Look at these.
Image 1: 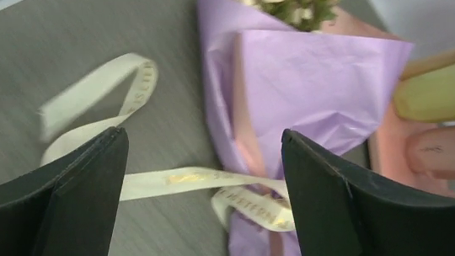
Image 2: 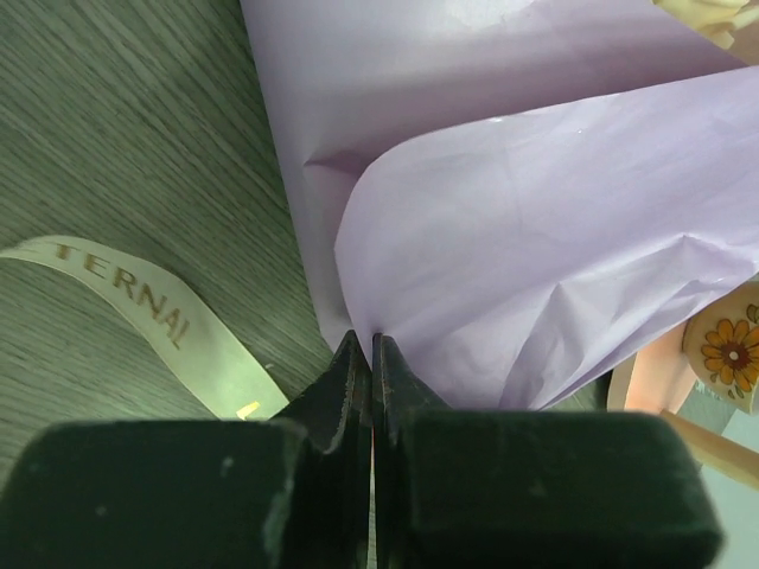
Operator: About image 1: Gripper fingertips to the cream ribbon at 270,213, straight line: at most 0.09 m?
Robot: No
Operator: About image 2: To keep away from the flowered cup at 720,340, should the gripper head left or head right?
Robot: left
